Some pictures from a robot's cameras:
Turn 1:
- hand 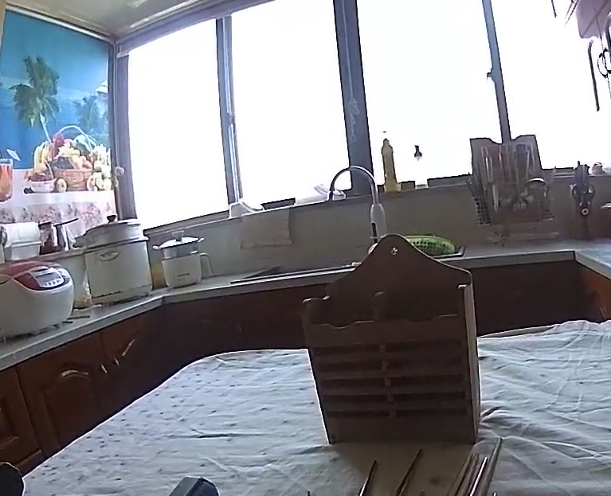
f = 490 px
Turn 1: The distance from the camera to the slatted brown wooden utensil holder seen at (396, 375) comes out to 0.39 m.
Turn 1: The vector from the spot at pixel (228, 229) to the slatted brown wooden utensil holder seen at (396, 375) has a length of 2.00 m.
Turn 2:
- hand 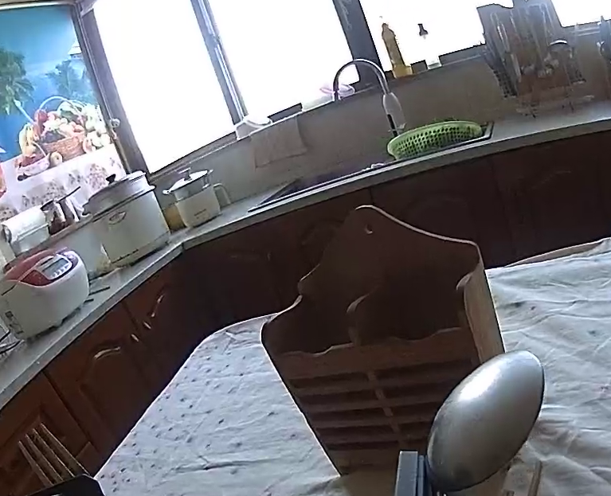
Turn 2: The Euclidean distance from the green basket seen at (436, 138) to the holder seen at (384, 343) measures 1.26 m.
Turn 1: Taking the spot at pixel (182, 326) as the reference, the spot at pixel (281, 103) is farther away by 0.60 m.
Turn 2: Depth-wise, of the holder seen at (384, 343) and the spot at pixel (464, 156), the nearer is the holder seen at (384, 343).
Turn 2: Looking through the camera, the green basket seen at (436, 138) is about 1.42 m away.
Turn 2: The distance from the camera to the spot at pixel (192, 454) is 0.47 m.
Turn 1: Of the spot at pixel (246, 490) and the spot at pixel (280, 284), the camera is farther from the spot at pixel (280, 284).
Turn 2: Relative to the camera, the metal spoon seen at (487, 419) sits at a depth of 0.10 m.
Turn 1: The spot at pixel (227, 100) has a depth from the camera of 2.46 m.
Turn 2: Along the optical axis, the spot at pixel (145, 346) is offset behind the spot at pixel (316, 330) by 1.15 m.
